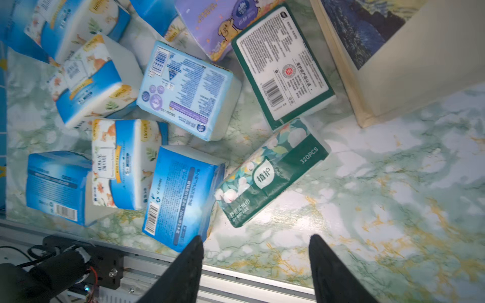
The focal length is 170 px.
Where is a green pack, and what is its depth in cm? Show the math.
Location: (290, 153)
Opposite edges: (222, 209), (313, 134)
Size in the image = sqrt((313 - 222)**2 + (209 - 134)**2) = 118 px
Real size ~ 13.6 cm
Distance = focal length * real size / size in the image = 170 * 13.6 / 118 = 19.6 cm
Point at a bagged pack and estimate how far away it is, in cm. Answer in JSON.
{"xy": [127, 141], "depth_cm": 25.8}
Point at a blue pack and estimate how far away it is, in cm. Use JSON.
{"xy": [58, 191], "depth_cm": 27.6}
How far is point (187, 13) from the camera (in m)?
0.23
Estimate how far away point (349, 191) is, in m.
0.27
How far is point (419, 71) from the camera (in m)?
0.13
